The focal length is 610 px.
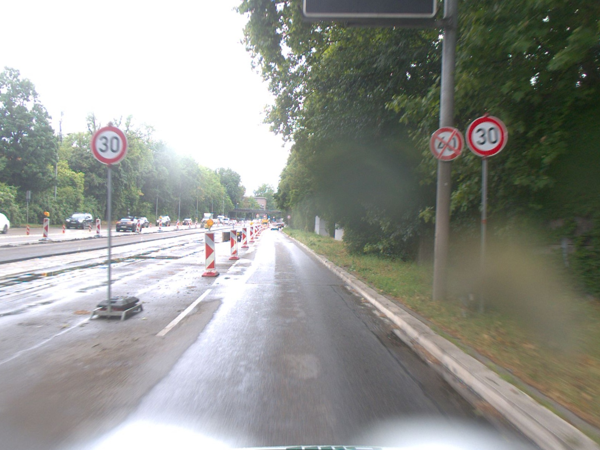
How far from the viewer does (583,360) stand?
605 centimetres

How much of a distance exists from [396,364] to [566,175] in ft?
24.0

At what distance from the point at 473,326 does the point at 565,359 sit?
1968mm

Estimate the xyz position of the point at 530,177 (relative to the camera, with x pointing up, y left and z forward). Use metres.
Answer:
(0.89, -4.54, 11.93)

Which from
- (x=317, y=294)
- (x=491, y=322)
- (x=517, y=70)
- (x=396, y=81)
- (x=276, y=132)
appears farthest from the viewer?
(x=276, y=132)

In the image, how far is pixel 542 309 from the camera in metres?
9.94

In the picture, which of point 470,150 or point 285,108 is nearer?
point 470,150

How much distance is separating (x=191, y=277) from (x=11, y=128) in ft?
157

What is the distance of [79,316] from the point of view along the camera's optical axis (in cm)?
990

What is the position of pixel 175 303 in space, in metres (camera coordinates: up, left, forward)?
(-1.43, 2.38, 11.61)

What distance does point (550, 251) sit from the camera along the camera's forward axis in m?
12.4

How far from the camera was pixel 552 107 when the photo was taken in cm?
1201

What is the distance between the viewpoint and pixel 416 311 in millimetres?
10476

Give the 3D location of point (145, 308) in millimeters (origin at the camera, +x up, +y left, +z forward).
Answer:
(-1417, 2752, 10798)

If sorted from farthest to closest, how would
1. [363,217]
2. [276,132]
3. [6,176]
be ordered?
[6,176], [276,132], [363,217]

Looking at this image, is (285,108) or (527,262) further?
(285,108)

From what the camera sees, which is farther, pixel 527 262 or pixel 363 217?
pixel 363 217

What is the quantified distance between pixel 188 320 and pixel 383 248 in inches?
631

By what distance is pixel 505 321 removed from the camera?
8.40 meters

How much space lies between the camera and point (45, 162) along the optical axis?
205 ft

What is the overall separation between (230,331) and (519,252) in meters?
6.71

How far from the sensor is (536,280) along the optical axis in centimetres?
1207

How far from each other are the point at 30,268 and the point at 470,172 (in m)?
13.7
